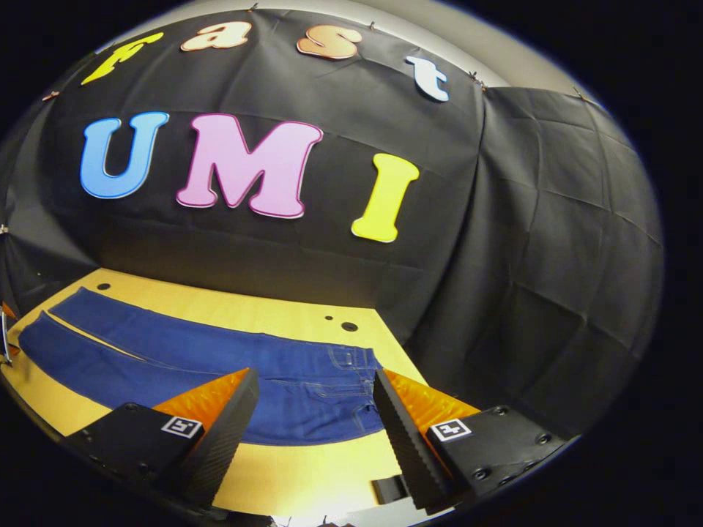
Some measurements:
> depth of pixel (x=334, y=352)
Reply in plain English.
It's 54.8 centimeters away.
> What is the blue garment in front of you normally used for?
It is worn to cover the legs and lower body.
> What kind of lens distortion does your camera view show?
Wide-angle fisheye distortion
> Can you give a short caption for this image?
Gripper above blue jeans on a wooden table
